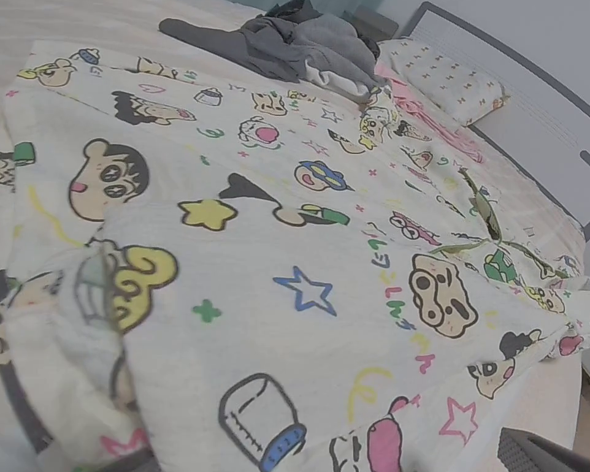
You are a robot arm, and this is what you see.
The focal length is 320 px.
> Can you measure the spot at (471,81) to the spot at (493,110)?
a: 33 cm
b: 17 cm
b
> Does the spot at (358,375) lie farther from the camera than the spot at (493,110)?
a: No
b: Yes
a
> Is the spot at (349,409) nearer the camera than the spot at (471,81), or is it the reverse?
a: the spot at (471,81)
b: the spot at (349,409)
b
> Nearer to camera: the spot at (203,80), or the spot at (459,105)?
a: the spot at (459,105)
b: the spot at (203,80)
b
